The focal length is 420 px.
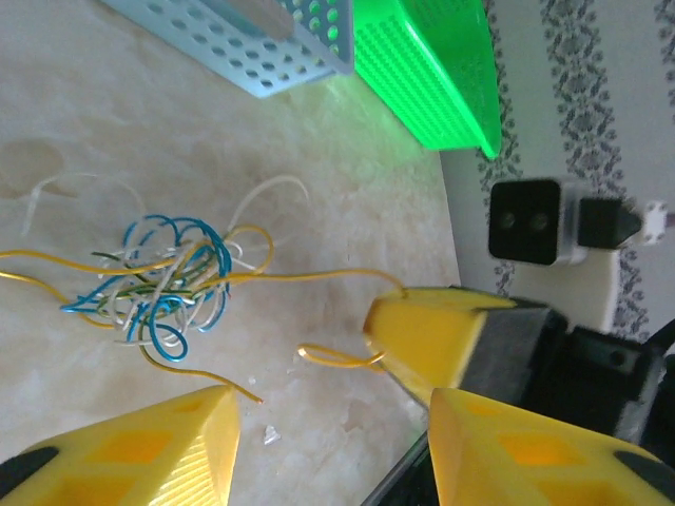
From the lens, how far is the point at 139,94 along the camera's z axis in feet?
0.781

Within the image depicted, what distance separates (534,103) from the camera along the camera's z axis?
659mm

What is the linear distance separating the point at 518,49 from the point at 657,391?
0.634 m

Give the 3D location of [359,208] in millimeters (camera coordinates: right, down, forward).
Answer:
(29, -50, 429)

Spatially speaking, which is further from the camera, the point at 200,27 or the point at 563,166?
the point at 563,166

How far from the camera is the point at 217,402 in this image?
82 millimetres

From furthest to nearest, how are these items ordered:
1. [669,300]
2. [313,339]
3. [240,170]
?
1. [669,300]
2. [313,339]
3. [240,170]

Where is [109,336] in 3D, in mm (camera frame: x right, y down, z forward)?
(-111, 40, 206)

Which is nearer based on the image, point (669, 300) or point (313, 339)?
point (313, 339)

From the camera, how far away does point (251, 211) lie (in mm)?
300

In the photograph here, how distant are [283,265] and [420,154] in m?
0.356

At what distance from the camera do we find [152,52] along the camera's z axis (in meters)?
0.249

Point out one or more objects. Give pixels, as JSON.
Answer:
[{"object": "cables", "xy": [170, 278]}]

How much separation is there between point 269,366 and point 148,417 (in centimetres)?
22.4

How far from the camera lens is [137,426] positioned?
0.237 feet

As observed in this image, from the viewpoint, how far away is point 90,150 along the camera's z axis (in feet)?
0.690

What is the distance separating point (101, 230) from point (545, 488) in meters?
0.216

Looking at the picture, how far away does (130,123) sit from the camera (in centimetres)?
23.1
